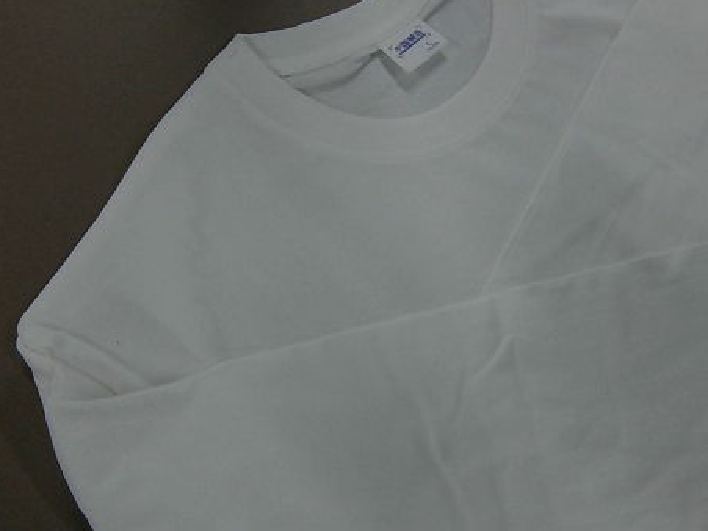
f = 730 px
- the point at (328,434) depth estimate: 33.3 centimetres
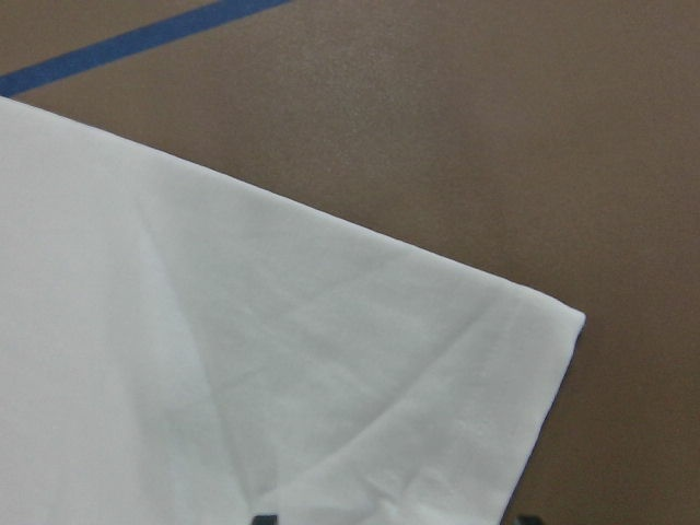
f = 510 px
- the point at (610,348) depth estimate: 16.0 centimetres
